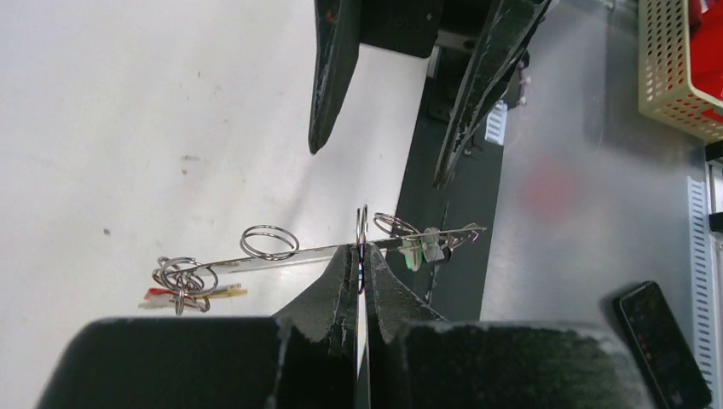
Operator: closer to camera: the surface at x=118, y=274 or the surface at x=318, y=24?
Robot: surface at x=318, y=24
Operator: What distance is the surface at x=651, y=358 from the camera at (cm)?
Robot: 46.9
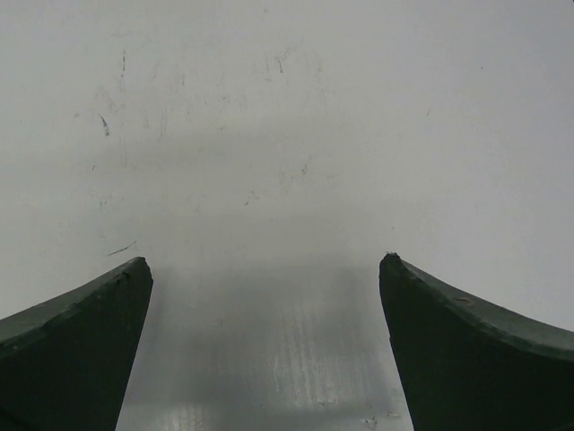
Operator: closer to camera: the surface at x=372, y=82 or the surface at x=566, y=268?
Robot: surface at x=566, y=268
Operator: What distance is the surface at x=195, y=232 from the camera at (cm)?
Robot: 17.1
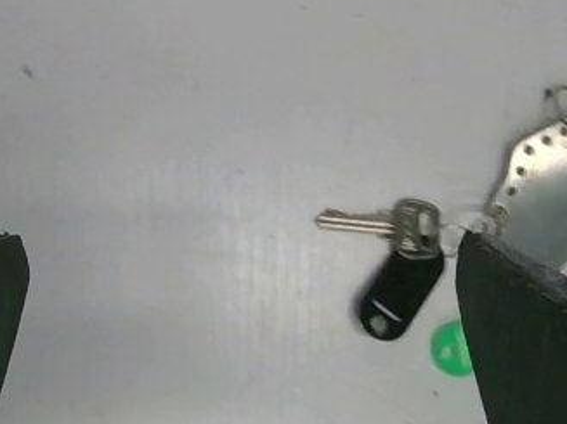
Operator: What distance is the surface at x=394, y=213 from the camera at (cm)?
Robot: 32.1
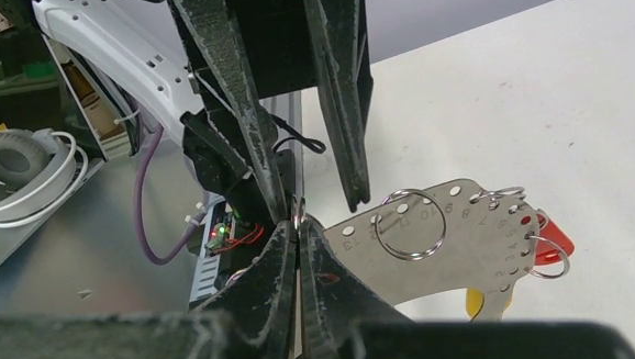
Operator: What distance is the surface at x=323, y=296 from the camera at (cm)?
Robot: 8.6
